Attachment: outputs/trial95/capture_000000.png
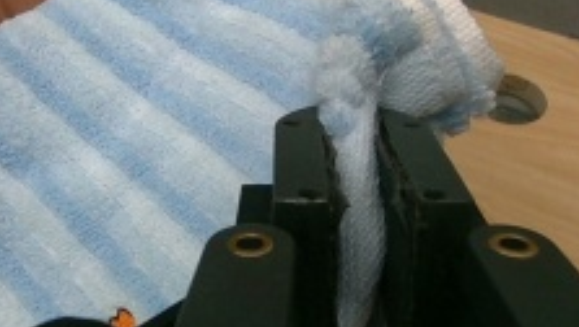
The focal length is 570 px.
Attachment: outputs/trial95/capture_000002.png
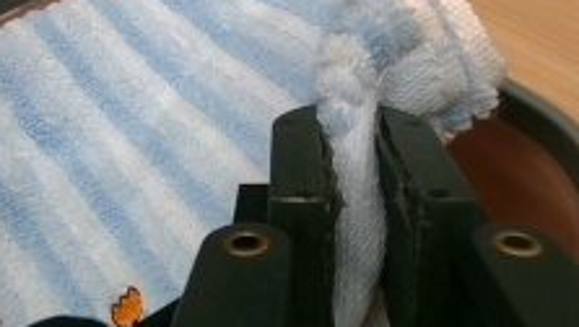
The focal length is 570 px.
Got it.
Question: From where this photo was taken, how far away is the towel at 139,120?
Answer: ~0.148 meters

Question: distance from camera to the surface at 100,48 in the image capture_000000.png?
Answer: ~0.159 meters

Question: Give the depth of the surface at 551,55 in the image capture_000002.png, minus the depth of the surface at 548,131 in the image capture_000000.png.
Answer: -0.072 meters

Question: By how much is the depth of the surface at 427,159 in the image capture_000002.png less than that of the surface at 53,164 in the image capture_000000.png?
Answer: 0.048 meters

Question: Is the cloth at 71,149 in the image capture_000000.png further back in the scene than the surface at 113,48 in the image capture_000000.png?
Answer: no

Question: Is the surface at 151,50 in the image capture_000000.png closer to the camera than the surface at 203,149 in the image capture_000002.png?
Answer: no

